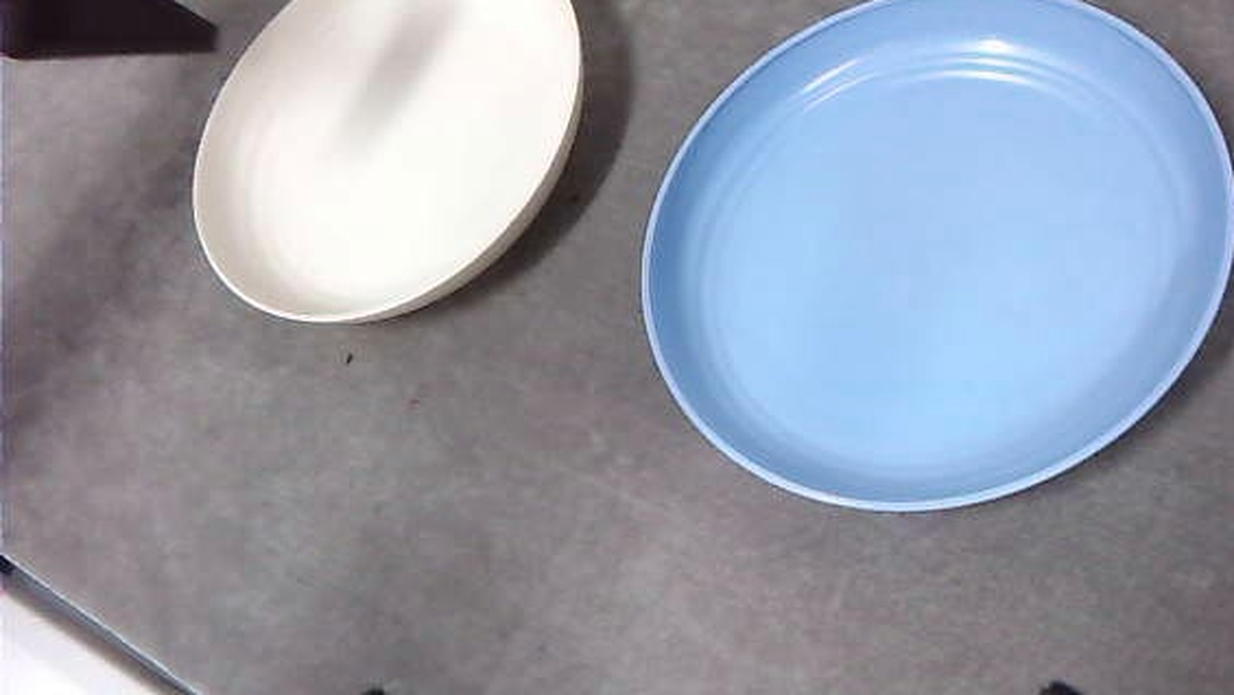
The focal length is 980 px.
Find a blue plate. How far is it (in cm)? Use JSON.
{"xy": [940, 239], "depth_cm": 36.1}
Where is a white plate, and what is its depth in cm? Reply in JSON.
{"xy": [389, 130], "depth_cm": 46.6}
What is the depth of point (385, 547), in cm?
39.9
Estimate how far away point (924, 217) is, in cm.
36.5
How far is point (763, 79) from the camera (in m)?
0.38
